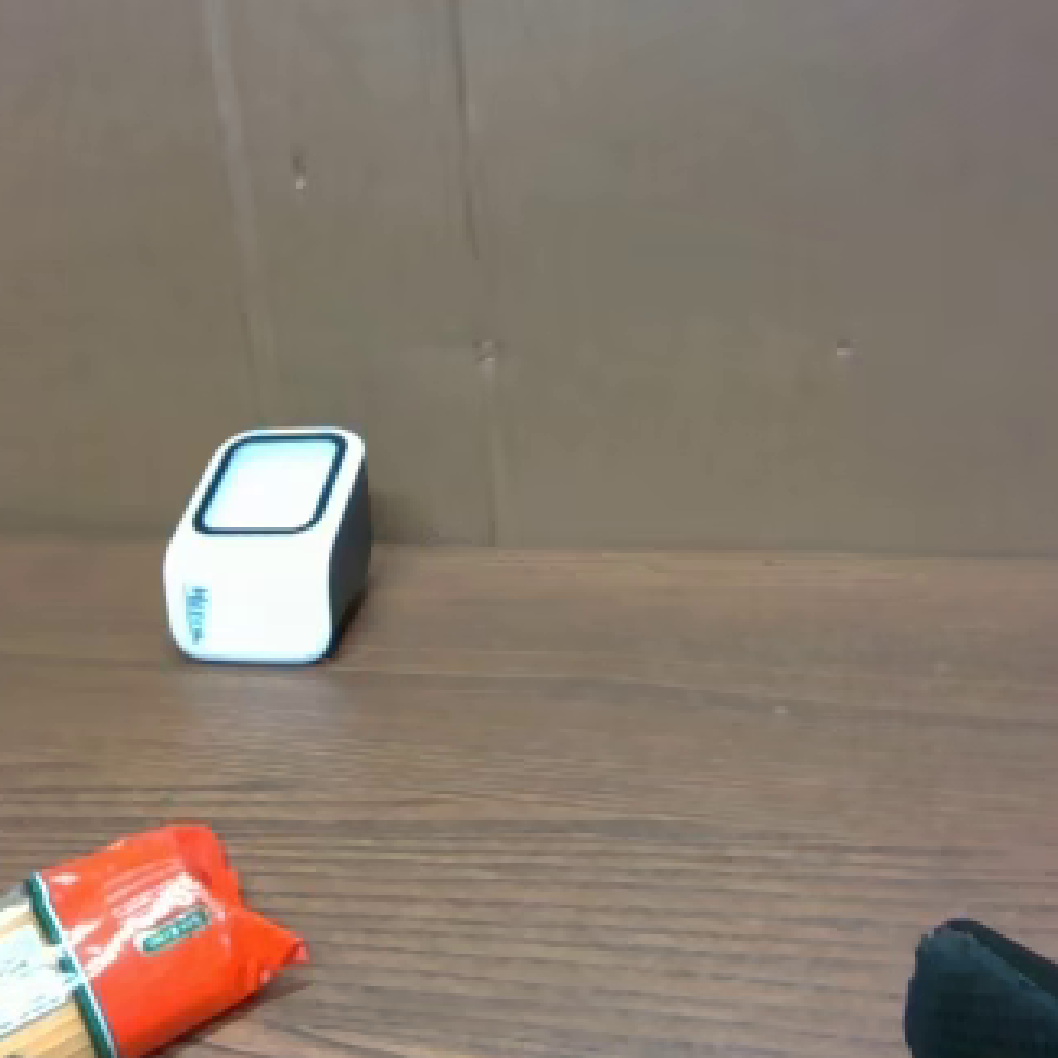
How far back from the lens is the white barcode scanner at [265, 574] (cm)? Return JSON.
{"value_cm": 52.6}
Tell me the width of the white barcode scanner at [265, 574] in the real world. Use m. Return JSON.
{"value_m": 0.106}
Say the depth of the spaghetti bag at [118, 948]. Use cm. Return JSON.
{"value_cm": 32.0}
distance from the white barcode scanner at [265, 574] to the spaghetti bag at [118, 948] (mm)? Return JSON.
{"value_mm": 237}
